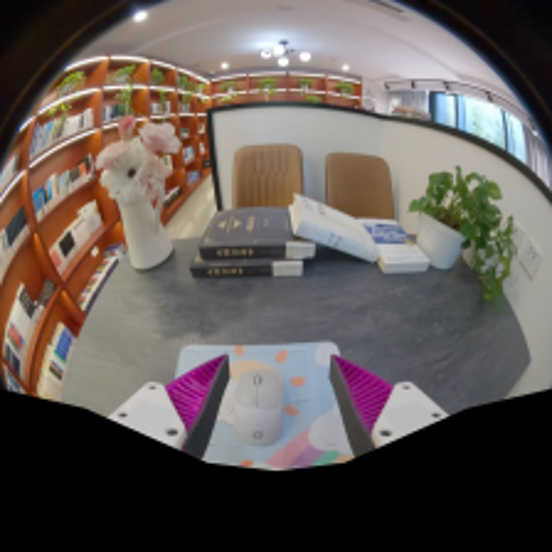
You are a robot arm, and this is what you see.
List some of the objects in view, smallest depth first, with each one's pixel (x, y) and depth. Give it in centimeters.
white computer mouse: [257, 393]; 23.9 cm
pink flower: [126, 124]; 24.7 cm
pink flower: [156, 136]; 27.7 cm
white vase: [439, 242]; 41.0 cm
white book: [316, 223]; 41.3 cm
black hardcover book: [200, 267]; 43.0 cm
black hardcover book: [242, 232]; 45.0 cm
white vase: [149, 245]; 45.0 cm
white book: [397, 252]; 45.5 cm
brown leather chair: [358, 186]; 98.2 cm
brown leather chair: [264, 176]; 116.7 cm

